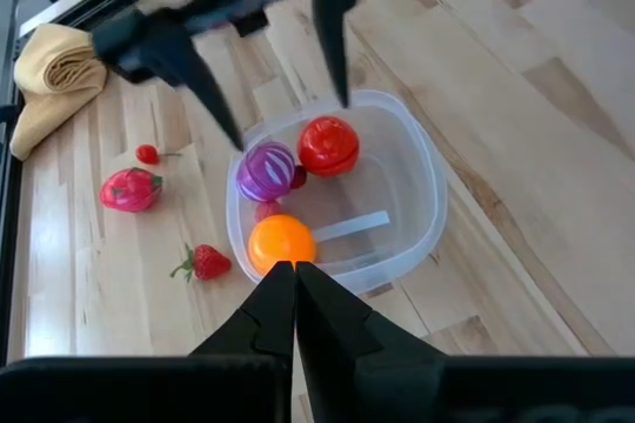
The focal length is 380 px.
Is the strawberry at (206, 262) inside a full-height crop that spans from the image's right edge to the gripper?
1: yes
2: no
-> 2
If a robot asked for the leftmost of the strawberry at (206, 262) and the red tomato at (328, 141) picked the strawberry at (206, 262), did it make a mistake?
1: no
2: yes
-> 1
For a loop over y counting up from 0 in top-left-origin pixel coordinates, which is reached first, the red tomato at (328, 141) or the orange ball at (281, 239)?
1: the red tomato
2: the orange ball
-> 1
